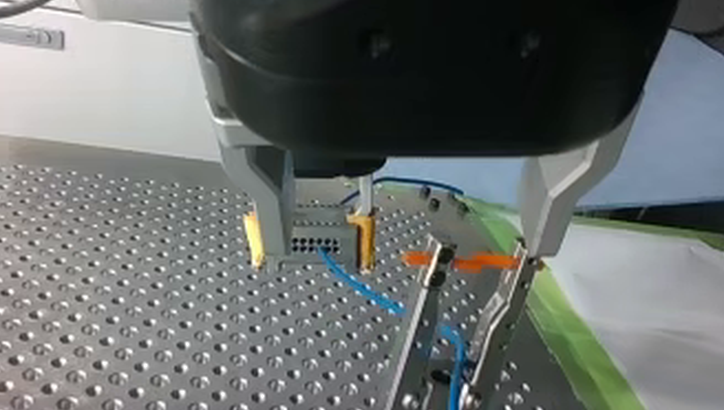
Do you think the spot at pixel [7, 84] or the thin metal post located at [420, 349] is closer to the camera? the thin metal post located at [420, 349]
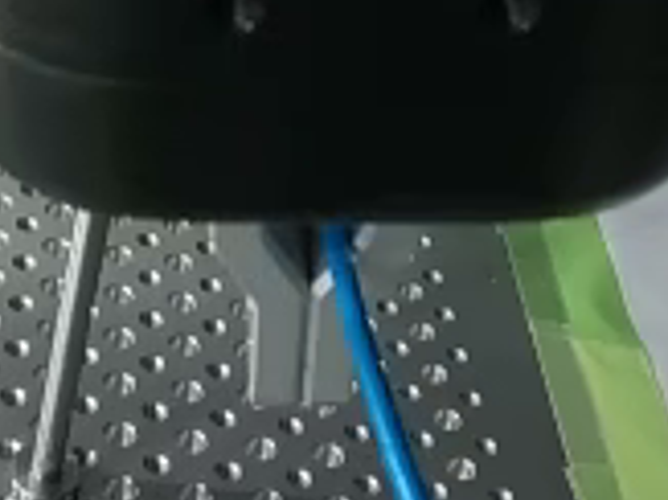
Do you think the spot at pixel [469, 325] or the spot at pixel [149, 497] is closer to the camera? the spot at pixel [149, 497]
